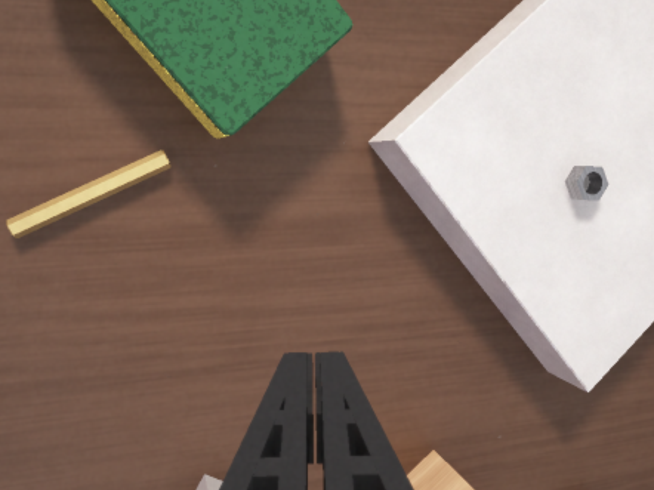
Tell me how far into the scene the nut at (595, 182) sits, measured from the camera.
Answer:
Looks like 286 millimeters.
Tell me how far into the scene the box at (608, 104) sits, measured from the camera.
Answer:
Looks like 287 millimeters.
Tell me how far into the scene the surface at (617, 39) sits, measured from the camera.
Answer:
Looks like 284 millimeters.
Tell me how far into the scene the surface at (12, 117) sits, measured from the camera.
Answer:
Looks like 239 millimeters.
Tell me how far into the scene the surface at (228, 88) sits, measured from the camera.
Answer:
Looks like 227 millimeters.
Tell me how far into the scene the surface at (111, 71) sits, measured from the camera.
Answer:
Looks like 248 millimeters.
